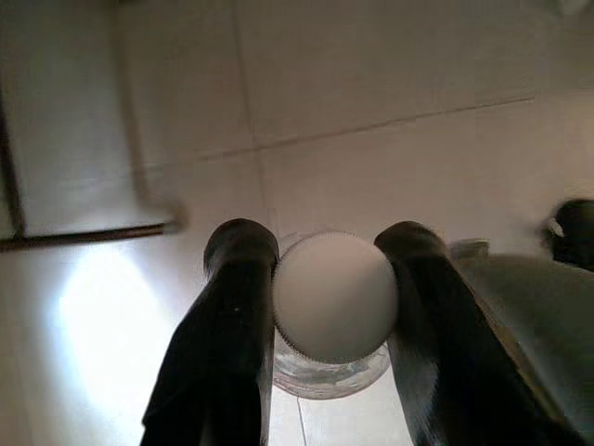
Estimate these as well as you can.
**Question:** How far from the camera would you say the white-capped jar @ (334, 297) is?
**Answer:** I'd say 3.1in.

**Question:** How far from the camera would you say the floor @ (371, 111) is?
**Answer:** I'd say 25.1in.

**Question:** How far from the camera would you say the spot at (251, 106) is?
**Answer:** I'd say 26.6in.

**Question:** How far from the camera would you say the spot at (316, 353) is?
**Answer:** I'd say 3.0in.

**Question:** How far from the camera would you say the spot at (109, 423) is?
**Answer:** I'd say 33.4in.

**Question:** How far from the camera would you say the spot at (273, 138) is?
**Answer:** I'd say 27.0in.

